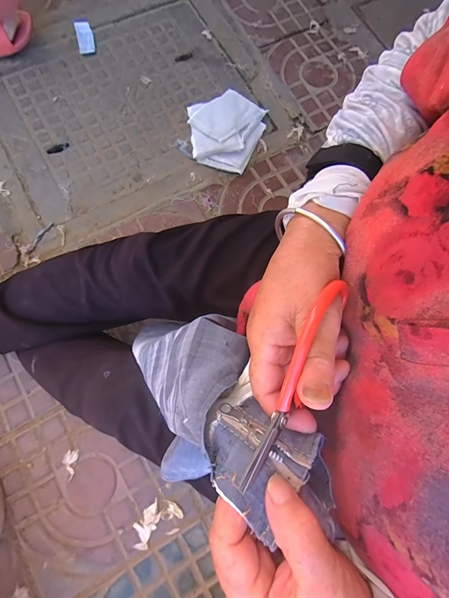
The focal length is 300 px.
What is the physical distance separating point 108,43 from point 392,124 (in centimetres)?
90.3

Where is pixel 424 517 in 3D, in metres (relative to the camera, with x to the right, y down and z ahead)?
(0.095, 0.104, 0.142)

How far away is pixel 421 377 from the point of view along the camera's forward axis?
0.149m

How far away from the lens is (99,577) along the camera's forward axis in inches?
21.10

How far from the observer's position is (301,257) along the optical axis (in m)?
0.183

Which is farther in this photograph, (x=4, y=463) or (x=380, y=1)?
(x=380, y=1)

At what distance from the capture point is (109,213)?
0.684 m

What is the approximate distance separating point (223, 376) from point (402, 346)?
0.120m

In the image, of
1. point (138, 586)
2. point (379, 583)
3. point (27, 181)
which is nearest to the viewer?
point (379, 583)

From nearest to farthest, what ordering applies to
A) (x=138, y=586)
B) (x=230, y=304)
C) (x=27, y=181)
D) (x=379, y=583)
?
(x=379, y=583) → (x=230, y=304) → (x=138, y=586) → (x=27, y=181)

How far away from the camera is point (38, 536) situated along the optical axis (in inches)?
21.31

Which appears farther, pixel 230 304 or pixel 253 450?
pixel 230 304

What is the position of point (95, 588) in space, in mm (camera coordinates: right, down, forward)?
(-230, 515, 533)

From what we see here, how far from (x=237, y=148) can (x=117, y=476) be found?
2.373 ft

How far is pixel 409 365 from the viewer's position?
0.153 metres

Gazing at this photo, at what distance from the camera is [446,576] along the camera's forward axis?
0.133 metres

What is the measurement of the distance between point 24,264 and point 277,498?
0.700 metres

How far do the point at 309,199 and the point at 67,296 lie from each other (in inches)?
13.56

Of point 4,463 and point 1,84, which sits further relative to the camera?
point 1,84

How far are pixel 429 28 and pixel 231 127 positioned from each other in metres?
0.530

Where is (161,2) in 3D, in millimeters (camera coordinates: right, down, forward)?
(-170, -810, 816)

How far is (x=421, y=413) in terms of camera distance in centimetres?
15.1

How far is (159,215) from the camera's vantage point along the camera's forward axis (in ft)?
2.202
